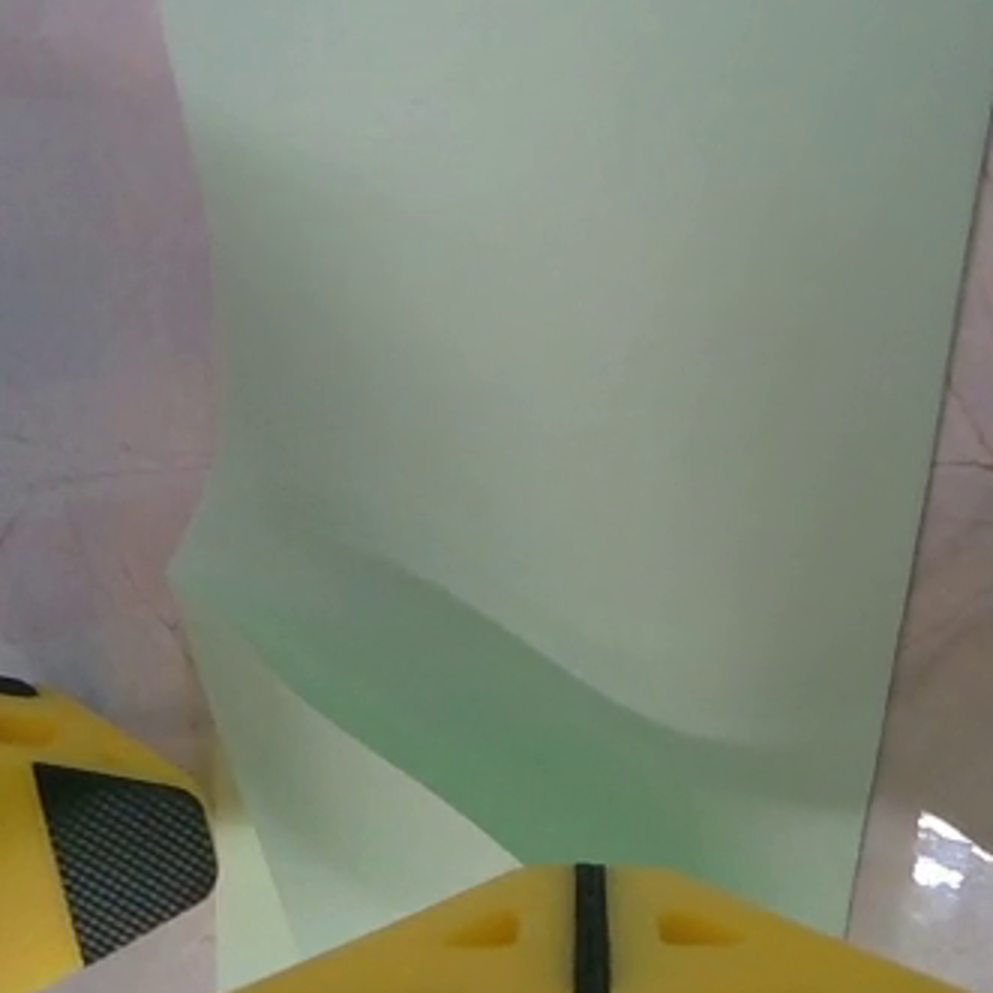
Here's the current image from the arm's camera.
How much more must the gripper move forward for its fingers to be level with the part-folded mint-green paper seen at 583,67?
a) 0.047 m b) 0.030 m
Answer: a) 0.047 m
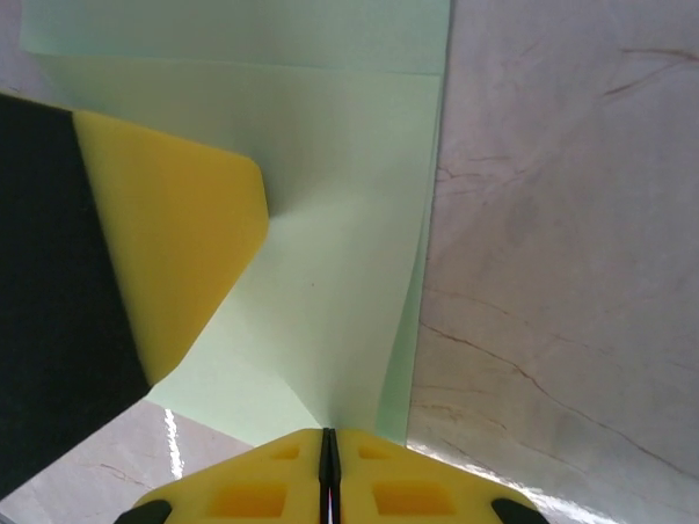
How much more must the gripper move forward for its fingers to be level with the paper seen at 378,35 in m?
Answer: 0.012 m
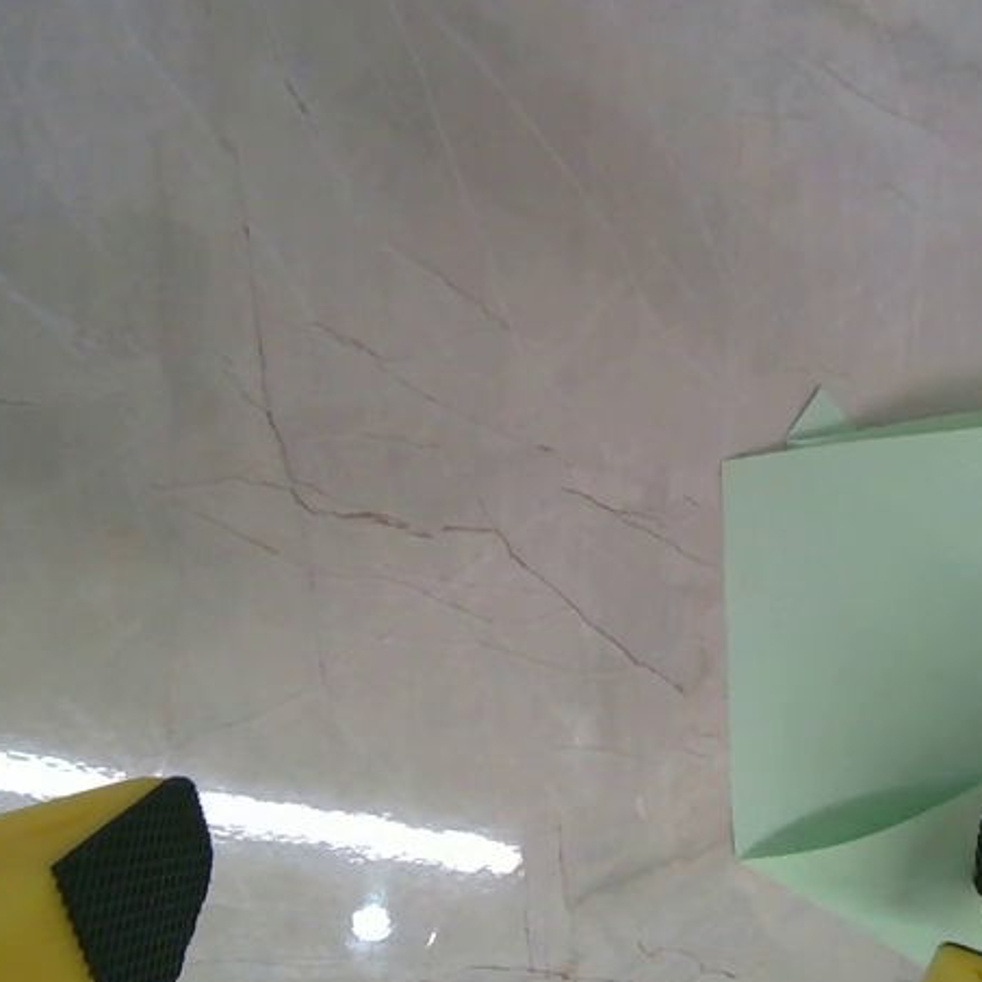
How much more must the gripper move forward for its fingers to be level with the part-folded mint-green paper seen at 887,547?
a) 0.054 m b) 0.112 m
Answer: b) 0.112 m
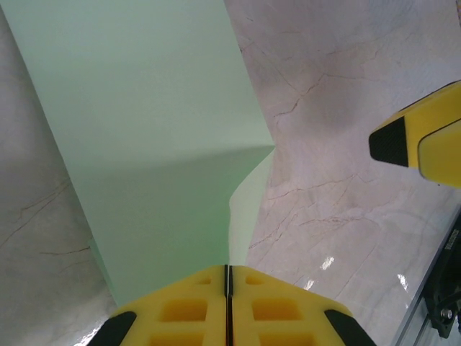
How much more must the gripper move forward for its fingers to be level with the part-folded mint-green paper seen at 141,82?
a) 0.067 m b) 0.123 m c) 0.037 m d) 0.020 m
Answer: a) 0.067 m
